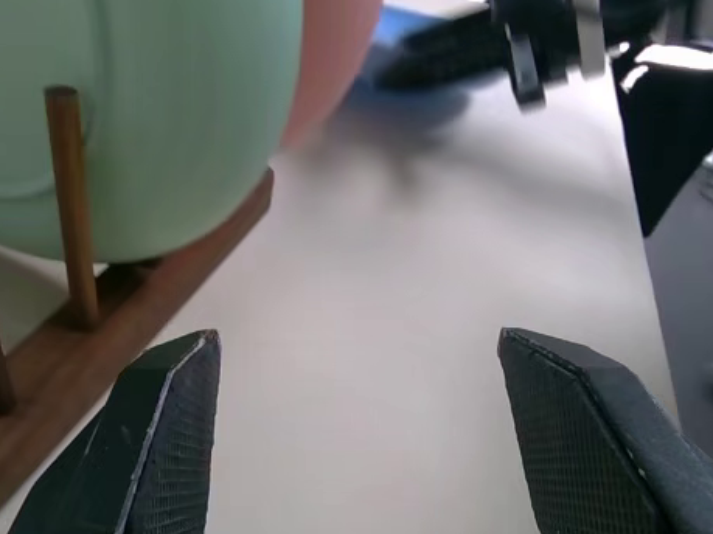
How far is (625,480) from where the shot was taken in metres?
0.07

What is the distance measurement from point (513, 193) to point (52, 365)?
272 mm

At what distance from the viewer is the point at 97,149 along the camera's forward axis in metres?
0.16

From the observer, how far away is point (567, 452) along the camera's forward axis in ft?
0.26

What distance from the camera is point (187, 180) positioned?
0.17 m

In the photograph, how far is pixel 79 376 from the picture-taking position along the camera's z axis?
187mm

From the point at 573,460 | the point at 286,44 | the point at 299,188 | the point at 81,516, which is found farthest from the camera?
the point at 299,188

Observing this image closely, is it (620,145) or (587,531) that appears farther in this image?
(620,145)

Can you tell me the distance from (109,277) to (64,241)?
4.7cm

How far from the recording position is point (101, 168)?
0.548ft

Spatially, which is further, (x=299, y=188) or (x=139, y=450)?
(x=299, y=188)

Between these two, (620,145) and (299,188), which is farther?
(620,145)

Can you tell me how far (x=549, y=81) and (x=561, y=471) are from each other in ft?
1.00

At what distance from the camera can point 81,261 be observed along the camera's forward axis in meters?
0.18

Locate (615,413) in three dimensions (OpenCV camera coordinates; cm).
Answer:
(2.9, 1.7, 7.1)

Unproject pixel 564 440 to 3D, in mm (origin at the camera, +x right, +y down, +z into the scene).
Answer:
(27, 22, 80)

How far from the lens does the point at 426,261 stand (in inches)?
11.80

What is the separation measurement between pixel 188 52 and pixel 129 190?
48mm

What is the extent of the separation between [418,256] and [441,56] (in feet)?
0.46

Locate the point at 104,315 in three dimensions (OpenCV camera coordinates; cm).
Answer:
(-8.7, 1.7, 20.6)

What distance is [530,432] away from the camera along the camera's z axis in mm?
94

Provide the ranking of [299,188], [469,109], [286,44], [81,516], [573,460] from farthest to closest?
[469,109] > [299,188] > [286,44] > [573,460] > [81,516]

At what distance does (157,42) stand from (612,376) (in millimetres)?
122
